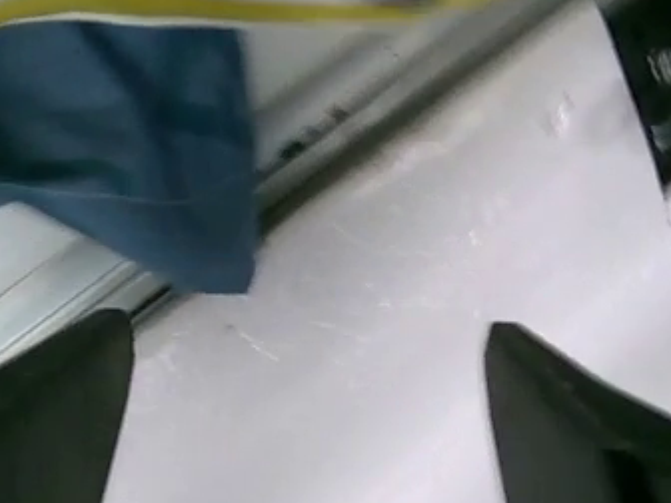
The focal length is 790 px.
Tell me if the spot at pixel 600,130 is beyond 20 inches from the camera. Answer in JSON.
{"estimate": false}
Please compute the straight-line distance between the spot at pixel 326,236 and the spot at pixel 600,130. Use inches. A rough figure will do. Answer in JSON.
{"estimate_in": 6}
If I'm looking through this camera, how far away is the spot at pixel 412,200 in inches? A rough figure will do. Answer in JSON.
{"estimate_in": 14}
